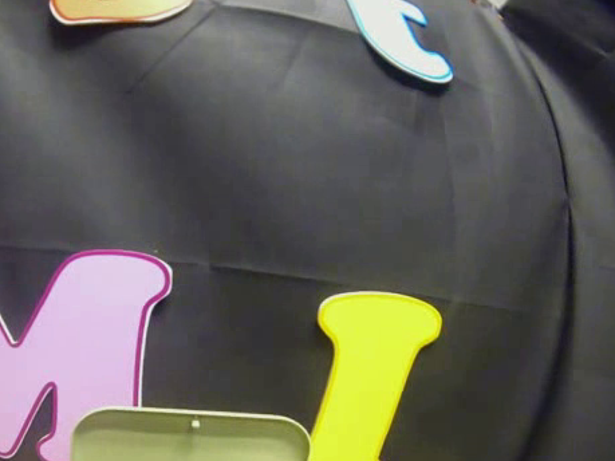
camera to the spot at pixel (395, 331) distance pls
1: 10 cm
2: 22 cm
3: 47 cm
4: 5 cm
3: 47 cm
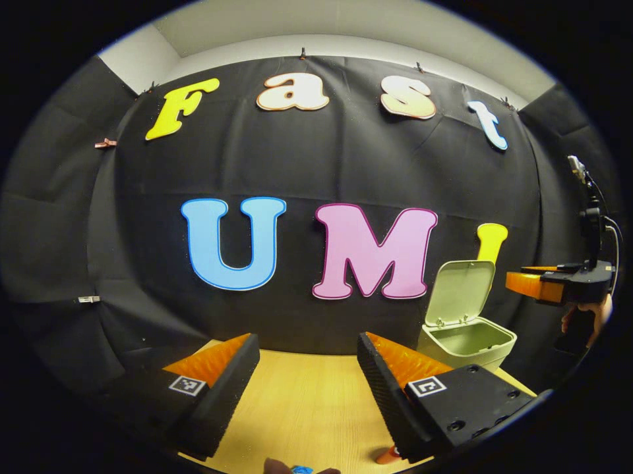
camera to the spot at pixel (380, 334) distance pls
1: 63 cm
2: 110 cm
1: 63 cm
